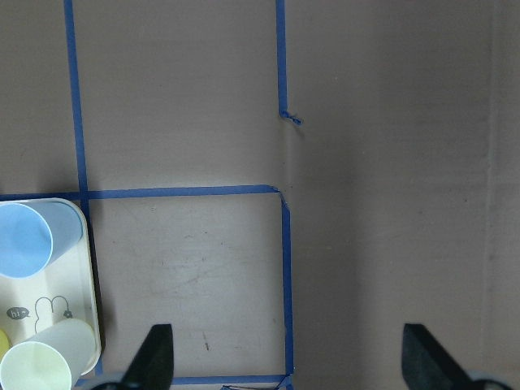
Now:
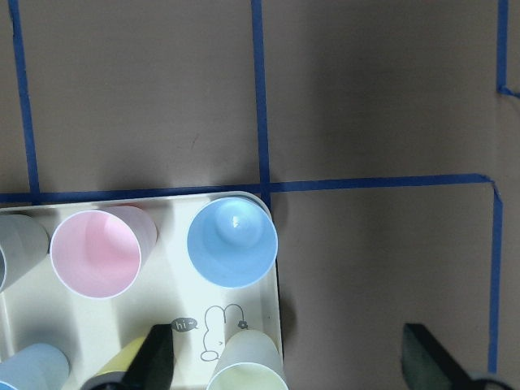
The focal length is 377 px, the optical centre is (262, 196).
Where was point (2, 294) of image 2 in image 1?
out of view
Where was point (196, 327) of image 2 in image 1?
[28, 315]
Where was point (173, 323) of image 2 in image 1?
[8, 312]
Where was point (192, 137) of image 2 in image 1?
[19, 150]
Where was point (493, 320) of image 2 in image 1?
[288, 314]
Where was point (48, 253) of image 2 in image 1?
out of view
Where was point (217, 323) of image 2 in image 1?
[46, 313]
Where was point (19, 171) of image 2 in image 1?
out of view
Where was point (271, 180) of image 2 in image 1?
[89, 189]
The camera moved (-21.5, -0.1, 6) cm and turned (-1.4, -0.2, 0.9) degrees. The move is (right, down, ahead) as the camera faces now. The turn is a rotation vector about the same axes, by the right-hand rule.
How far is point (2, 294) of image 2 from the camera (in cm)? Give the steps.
In image 1: out of view, so can't triangulate
Depth by eye: about 40.4 cm
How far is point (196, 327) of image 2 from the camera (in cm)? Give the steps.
In image 1: (28, 315)
Lens distortion: small
Corrected for the turn = (28, 315) rotated by (1.4, 0.2, -0.9) degrees = (33, 308)
Disparity in x = 33 - 196 = -163 px
Pixels from centre = 33 - 262 = -229 px
Depth = (focal length * move right - pixels from centre * move ahead) / disparity = (377 * (-21.5) - (-229) * 6) / (-163) = (-8105.5 - (-1374)) / (-163) = -6731.5 / (-163) = 41.3 cm
